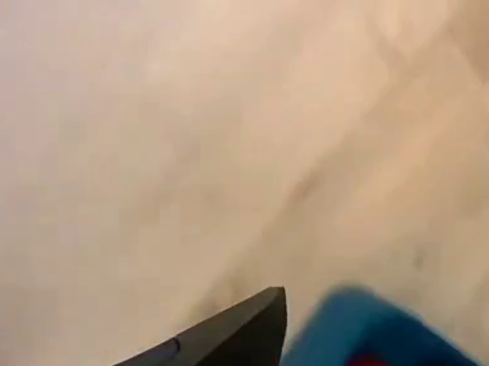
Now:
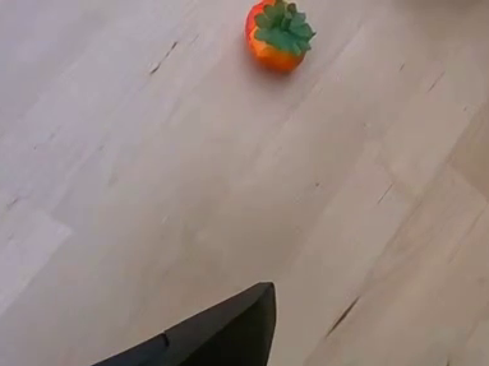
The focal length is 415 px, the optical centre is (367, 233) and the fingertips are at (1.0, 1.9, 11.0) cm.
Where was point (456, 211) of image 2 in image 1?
[449, 90]
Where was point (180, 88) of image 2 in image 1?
out of view
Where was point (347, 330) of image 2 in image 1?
[309, 207]
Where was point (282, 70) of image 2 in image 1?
out of view
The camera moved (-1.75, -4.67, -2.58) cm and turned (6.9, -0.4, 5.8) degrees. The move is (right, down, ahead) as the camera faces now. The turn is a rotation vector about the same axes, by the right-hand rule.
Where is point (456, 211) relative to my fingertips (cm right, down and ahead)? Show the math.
Same point in image 1: (449, 90)
Lens distortion: small
With the camera's turn undone = (449, 90) rotated by (-6.9, 0.4, -5.8) degrees = (437, 136)
Shift in y = 136 - 211 = -75 px
Pixels from centre = 136 - 233 = -97 px
Depth = (focal length · move down - pixels from centre · move ahead) / shift = (415 · (-4.67) - (-97) · (-2.58)) / (-75) = (-1938.05 - 250.26) / (-75) = -2188.31 / (-75) = 29.2 cm
Right of the camera = (x - centre x) · depth / focal length = (456 - 367) · 29.2 / 415 = 6.3 cm
Down from the camera = (y - centre y) · depth / focal length = (211 - 233) · 29.2 / 415 = -1.5 cm
Offset = (right, down, depth) - fingertips = (6.3, -1.5, 29.2) - (1.0, 1.9, 11.0) = (5.3, -3.4, 18.2) cm
If I closed now, would that point be between the fingertips? no
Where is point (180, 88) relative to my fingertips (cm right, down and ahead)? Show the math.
Same point in image 1: out of view, so can't triangulate
Depth by eye ≈ 21.4 cm
Right of the camera = (x - centre x) · depth / focal length = (180 - 367) · 21.4 / 415 = -9.6 cm
Down from the camera = (y - centre y) · depth / focal length = (88 - 233) · 21.4 / 415 = -7.5 cm
Offset = (right, down, depth) - fingertips = (-9.6, -7.5, 21.4) - (1.0, 1.9, 11.0) = (-10.6, -9.4, 10.4) cm
If I closed now, would that point be between the fingertips? no
